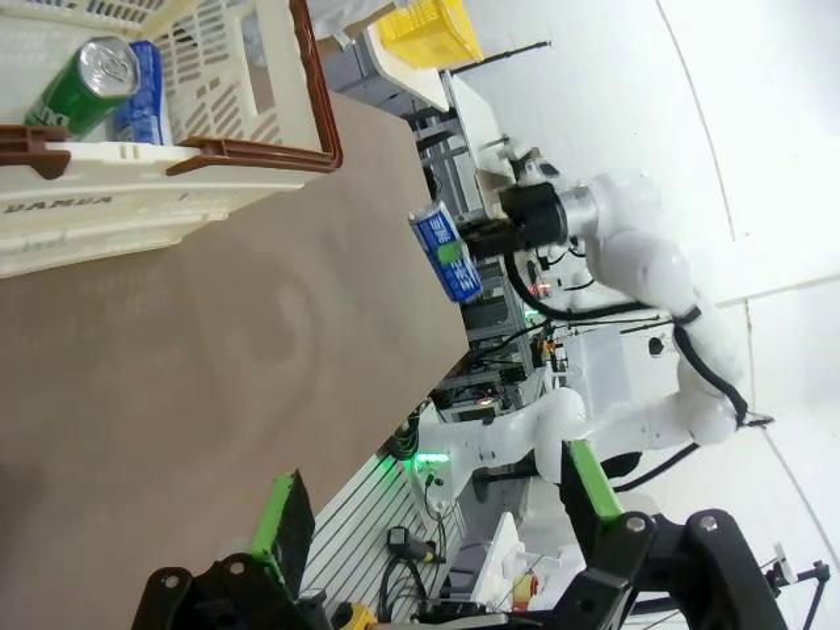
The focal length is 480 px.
With x counting up from the image's left edge, would assigning the blue can at (433,226)'s x to the green can at (100,75) by mistake give an x that is too large or too small?

Too large

A person faces the camera. To push the blue can at (433,226) toward the green can at (100,75), which way should they slide it, their right or left?

Right

If I tell someone to run a cable straight from the camera to one object, which needs more cable, the blue can at (433,226) or the green can at (100,75)?

The blue can

